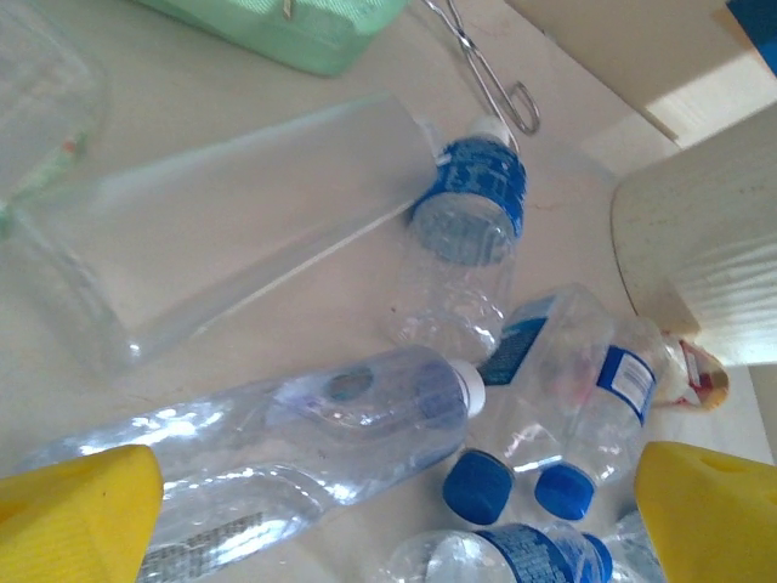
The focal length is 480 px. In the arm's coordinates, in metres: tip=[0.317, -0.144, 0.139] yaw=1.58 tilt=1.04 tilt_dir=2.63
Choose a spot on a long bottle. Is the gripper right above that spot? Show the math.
Long bottle: pixel (257, 458)
Where the gripper would land: (247, 477)
Gap right in the image: about 0.003 m
Gap up in the image: about 0.006 m
Image right, in the arm's axes = (cos(yaw), sin(yaw)) = (cos(1.58), sin(1.58)) = (-0.009, 1.000)
Image up, in the arm's axes = (-sin(yaw), cos(yaw)) = (-1.000, -0.009)
Move = gap right * image right + gap up * image up = 0.003 * (-0.009, 1.000) + 0.006 * (-1.000, -0.009) = (-0.006, 0.003) m
New position = tip + move = (0.317, -0.144) + (-0.006, 0.003) = (0.311, -0.141) m
Length of the move = sqrt((-0.006)^2 + 0.003^2) = 0.007 m
Lined up (within 0.02 m)? 0.007 < 0.02, so yes
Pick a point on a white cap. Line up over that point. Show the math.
White cap: pixel (474, 389)
Where the gripper would land: (247, 477)
Gap right in the image: about 0.115 m
Gap up in the image: about 0.042 m
Image right, in the arm's axes = (cos(yaw), sin(yaw)) = (cos(1.58), sin(1.58)) = (-0.009, 1.000)
Image up, in the arm's axes = (-sin(yaw), cos(yaw)) = (-1.000, -0.009)
Move = gap right * image right + gap up * image up = 0.115 * (-0.009, 1.000) + 0.042 * (-1.000, -0.009) = (-0.043, 0.115) m
New position = tip + move = (0.317, -0.144) + (-0.043, 0.115) = (0.274, -0.029) m
Length of the move = sqrt((-0.043)^2 + 0.115^2) = 0.123 m
Lined up already (within 0.02 m)? 0.123 >= 0.02, so no
